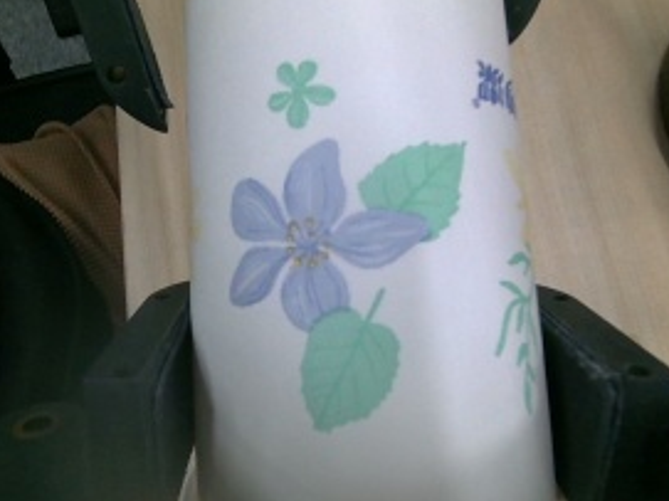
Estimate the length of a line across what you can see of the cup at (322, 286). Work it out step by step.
Real size ≈ 4.2 cm
Opposite edges: (191, 286), (534, 286)
Size in the image = 534 - 191 = 343 px
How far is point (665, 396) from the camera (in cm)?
6.1
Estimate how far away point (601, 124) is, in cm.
17.6
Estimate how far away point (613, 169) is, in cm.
17.1
